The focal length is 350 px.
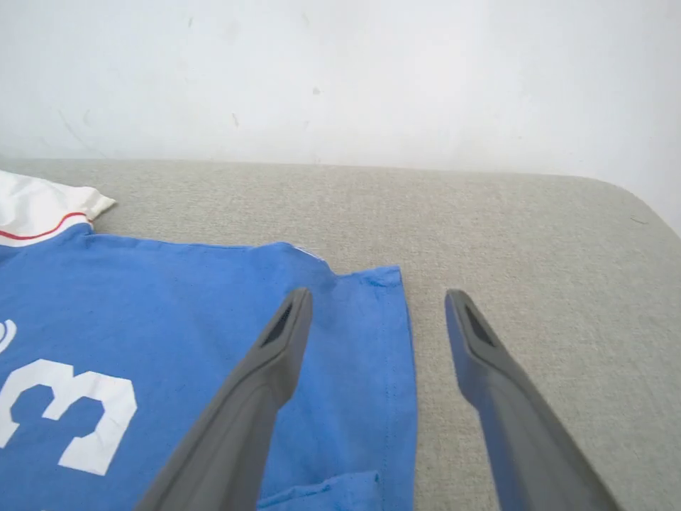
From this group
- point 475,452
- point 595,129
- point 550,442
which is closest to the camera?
point 550,442

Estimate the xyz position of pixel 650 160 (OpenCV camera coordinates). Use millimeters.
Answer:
(525, -162, 530)

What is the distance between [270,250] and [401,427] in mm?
166

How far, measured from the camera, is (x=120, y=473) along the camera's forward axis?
199mm

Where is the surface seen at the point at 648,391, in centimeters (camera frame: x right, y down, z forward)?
(21.6, 9.6, 22.0)

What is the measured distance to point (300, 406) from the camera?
218mm

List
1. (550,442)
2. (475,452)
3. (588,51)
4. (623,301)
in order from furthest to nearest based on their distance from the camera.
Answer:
(588,51) → (623,301) → (475,452) → (550,442)

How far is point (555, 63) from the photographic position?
0.448 m

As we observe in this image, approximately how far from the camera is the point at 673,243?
0.343 metres

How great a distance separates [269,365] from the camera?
0.082 meters

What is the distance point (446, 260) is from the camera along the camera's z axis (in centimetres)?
30.7

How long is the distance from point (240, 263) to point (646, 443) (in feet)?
1.038

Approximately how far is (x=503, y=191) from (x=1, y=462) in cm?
47.9

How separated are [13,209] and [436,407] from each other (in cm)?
40.4

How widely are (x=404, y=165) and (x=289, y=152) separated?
0.628ft

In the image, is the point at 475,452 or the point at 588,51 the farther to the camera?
the point at 588,51

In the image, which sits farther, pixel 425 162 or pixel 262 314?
pixel 425 162

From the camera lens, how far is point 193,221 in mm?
347

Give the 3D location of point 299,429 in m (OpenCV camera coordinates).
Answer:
(-0.024, 0.102, 0.210)

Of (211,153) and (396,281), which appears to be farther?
(211,153)

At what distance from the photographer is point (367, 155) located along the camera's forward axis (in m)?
0.577

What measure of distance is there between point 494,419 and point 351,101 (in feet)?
1.703

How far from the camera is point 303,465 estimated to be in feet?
0.640
